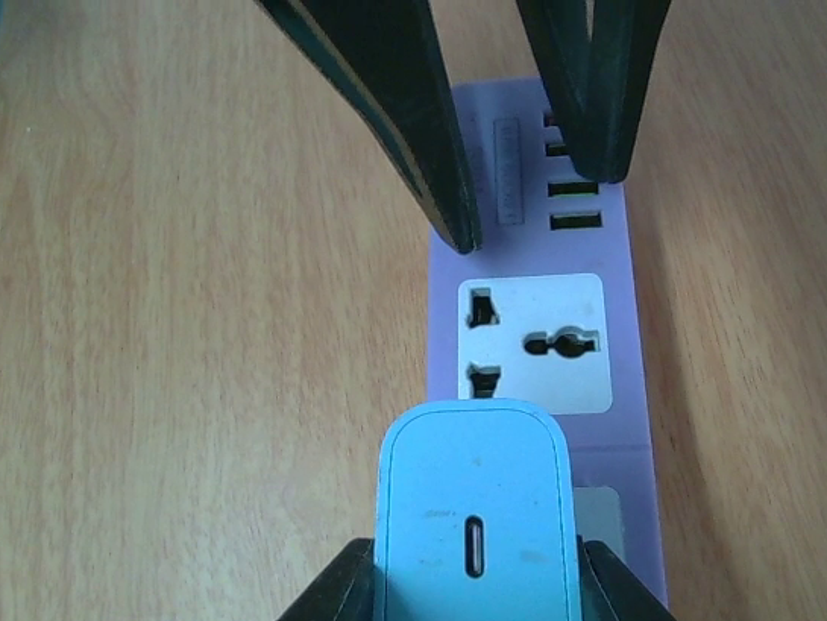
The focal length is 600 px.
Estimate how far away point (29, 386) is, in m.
0.181
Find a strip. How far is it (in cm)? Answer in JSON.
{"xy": [628, 380], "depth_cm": 13.2}
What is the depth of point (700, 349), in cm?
16.2
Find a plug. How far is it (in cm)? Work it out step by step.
Pixel: (477, 564)
Edges: (375, 562), (577, 562)
Span in pixels = 577 - 375 = 202 px
True span ~ 2.7 cm
Distance = focal length * true span / span in pixels = 600 * 2.7 / 202 = 8.0 cm
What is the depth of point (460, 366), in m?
0.136
